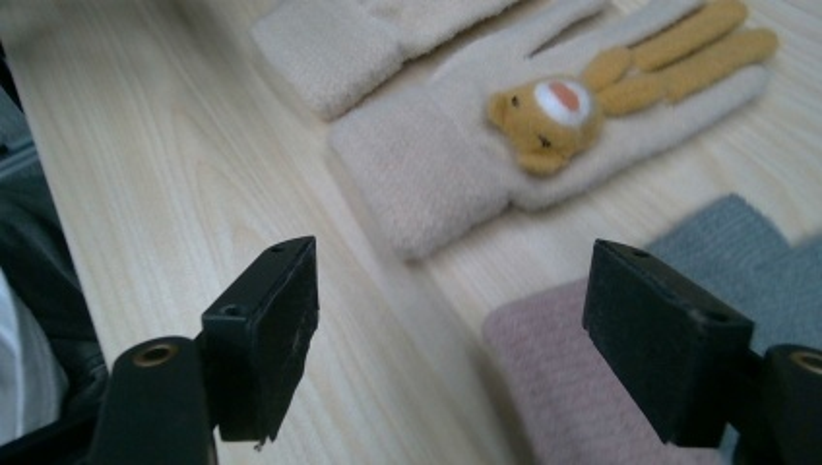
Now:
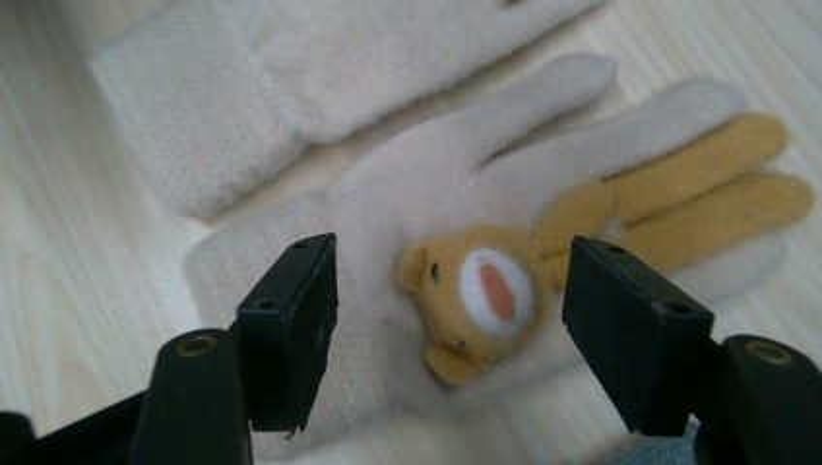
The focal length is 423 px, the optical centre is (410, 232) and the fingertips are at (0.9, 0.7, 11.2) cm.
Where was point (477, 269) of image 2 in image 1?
[547, 85]
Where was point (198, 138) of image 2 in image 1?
[331, 57]
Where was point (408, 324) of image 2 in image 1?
[499, 150]
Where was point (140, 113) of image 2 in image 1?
[287, 50]
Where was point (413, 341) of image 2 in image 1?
[505, 161]
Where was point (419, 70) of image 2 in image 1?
[477, 1]
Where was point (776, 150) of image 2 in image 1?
[741, 15]
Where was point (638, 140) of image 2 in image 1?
[640, 23]
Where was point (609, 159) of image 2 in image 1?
[622, 35]
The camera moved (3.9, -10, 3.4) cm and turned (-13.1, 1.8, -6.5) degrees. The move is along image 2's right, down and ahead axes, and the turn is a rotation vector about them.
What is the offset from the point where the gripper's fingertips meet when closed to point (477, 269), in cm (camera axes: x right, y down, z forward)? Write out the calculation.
Match in image 1: (547, 85)
Lens distortion: small
With the camera's turn undone = (547, 85) rotated by (13.1, -1.8, 6.5) degrees = (570, -14)
Shift in y = -14 - 269 = -283 px
Pixels from centre = -14 - 232 = -246 px
Depth = (focal length * move down - pixels from centre * move ahead) / shift = (423 * (-10) - (-246) * 3.4) / (-283) = (-4230 - (-836.4)) / (-283) = -3393.6 / (-283) = 12.0 cm
Right of the camera = (x - centre x) * depth / focal length = (477 - 410) * 12.0 / 423 = 1.9 cm
Down from the camera = (y - centre y) * depth / focal length = (269 - 232) * 12.0 / 423 = 1.0 cm
Offset = (right, down, depth) - fingertips = (1.9, 1.0, 12.0) - (0.9, 0.7, 11.2) = (1.0, 0.3, 0.8) cm
Is that point where the fingertips would close? maybe
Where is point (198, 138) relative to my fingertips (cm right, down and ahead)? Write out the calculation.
Match in image 1: (331, 57)
Lens distortion: small
With the camera's turn undone = (331, 57) rotated by (13.1, -1.8, 6.5) degrees = (334, -82)
Shift in y = -82 - 138 = -220 px
Pixels from centre = -82 - 232 = -314 px
Depth = (focal length * move down - pixels from centre * move ahead) / shift = (423 * (-10) - (-314) * 3.4) / (-220) = (-4230 - (-1067.6)) / (-220) = -3162.4 / (-220) = 14.4 cm
Right of the camera = (x - centre x) * depth / focal length = (198 - 410) * 14.4 / 423 = -7.2 cm
Down from the camera = (y - centre y) * depth / focal length = (138 - 232) * 14.4 / 423 = -3.2 cm
Offset = (right, down, depth) - fingertips = (-7.2, -3.2, 14.4) - (0.9, 0.7, 11.2) = (-8.1, -3.9, 3.2) cm
Is that point where the fingertips would close? no
